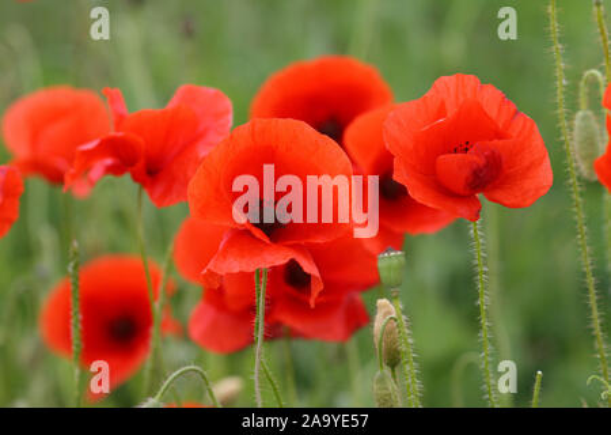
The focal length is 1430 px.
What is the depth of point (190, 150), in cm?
51.6
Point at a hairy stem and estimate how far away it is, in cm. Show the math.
Location: (484, 316)
Edge pixels: (475, 222), (492, 407)
Apparent span = √((492 - 475)² + (407 - 222)²) = 186 px
True span ≈ 6.0 cm
Depth = focal length × true span / apparent span = 1430 × 6.0 / 186 = 46.1 cm
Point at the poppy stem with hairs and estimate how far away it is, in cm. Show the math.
Location: (150, 287)
Edge pixels: (139, 189), (150, 388)
Apparent span = √((150 - 139)² + (388 - 189)²) = 199 px
True span ≈ 7.5 cm
Depth = focal length × true span / apparent span = 1430 × 7.5 / 199 = 53.9 cm
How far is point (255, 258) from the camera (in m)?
0.45
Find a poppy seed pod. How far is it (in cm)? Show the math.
Location: (587, 142)
Edge pixels: (585, 109), (588, 180)
Apparent span = √((588 - 585)² + (180 - 109)²) = 71 px
True span ≈ 2.5 cm
Depth = focal length × true span / apparent span = 1430 × 2.5 / 71 = 50.4 cm
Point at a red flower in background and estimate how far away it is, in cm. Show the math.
Location: (283, 291)
Edge pixels: (177, 267), (375, 283)
Apparent span = √((375 - 177)² + (283 - 267)²) = 199 px
True span ≈ 7.4 cm
Depth = focal length × true span / apparent span = 1430 × 7.4 / 199 = 53.2 cm
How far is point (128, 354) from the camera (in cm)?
68.2
